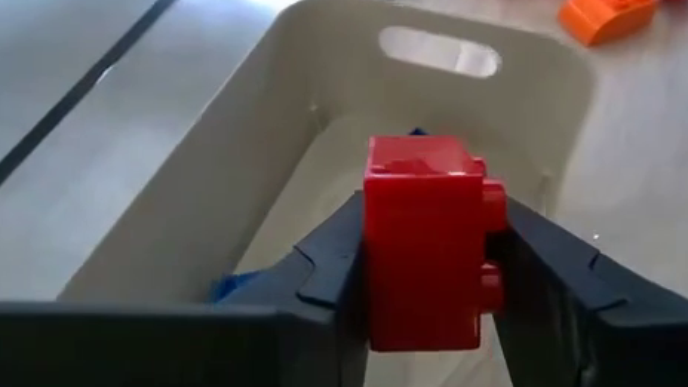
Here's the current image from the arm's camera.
Prompt: Let me know the length of the red block.
1: 2.6 in 2: 3.9 in 3: 1.7 in 4: 1.1 in
Response: 3: 1.7 in

Prompt: What's the minimum gripper opening that fits around the red block?
Response: 0.8 in.

